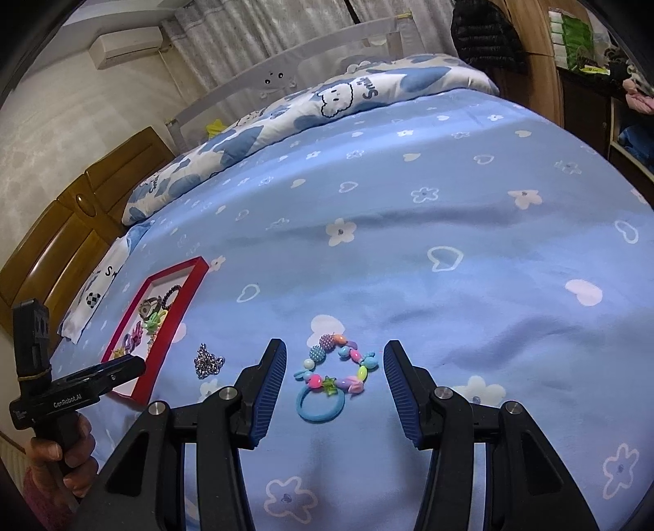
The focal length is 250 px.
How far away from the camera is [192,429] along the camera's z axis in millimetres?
62

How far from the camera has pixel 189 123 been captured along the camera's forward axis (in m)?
1.43

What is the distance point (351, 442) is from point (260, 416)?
11.2 cm

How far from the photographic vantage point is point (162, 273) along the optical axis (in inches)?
18.68

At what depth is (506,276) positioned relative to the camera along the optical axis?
18.5 centimetres

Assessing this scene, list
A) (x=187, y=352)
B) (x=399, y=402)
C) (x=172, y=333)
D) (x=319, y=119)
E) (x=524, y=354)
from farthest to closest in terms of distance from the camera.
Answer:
(x=319, y=119) > (x=172, y=333) > (x=187, y=352) > (x=524, y=354) > (x=399, y=402)

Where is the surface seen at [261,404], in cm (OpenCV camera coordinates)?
(-2.4, 4.3, 7.6)

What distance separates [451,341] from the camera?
0.17 m

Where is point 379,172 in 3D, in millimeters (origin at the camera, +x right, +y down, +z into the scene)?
(88, -195, 421)

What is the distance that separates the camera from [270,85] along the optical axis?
123.0 centimetres

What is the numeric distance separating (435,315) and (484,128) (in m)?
0.49

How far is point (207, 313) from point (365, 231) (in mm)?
253

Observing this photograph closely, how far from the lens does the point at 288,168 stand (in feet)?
2.04

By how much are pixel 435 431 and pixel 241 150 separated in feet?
3.78

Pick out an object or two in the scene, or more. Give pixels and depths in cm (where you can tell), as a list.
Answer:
- blue hair tie [321, 418]
- chain [209, 362]
- wooden headboard [74, 229]
- tray [170, 331]: 32.8 cm

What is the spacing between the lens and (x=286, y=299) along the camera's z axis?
0.29 m

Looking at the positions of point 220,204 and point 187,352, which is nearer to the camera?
point 187,352

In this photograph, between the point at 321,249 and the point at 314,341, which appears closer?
the point at 314,341
